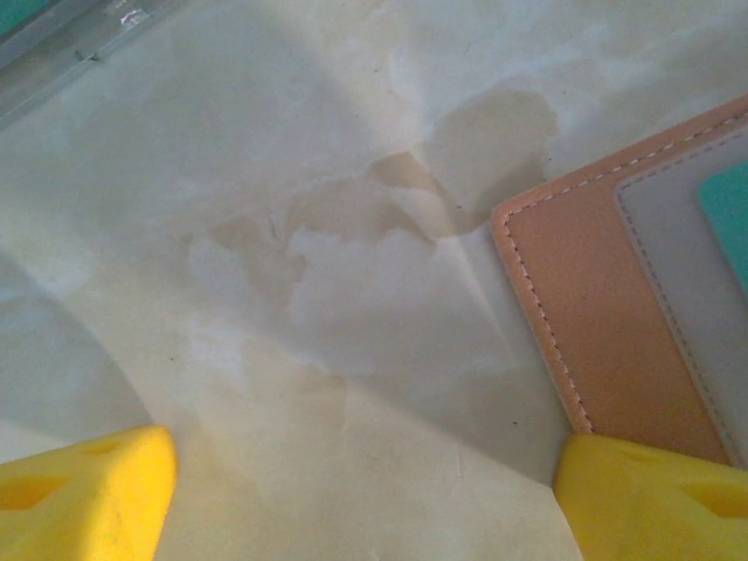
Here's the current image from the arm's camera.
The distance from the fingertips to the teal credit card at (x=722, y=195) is 8.4 cm.
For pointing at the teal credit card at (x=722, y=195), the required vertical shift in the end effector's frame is up.
